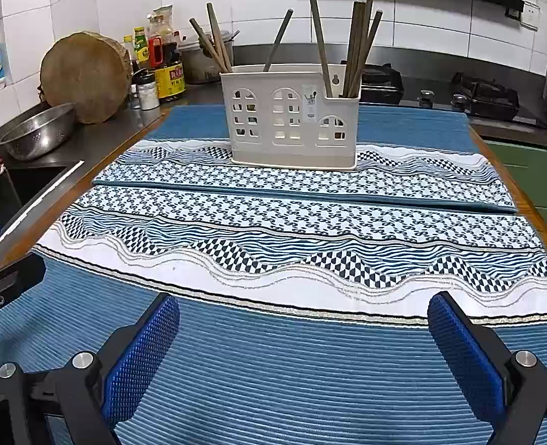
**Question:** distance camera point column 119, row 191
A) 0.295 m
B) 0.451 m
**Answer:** B)

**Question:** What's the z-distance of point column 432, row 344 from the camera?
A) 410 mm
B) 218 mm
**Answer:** B)

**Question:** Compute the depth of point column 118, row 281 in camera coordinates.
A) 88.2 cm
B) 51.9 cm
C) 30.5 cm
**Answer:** C)

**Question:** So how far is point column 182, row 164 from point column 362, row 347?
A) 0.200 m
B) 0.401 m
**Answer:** B)

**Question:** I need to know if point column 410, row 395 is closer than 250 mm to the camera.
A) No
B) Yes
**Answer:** B)

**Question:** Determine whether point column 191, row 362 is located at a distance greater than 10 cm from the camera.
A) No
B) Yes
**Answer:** B)

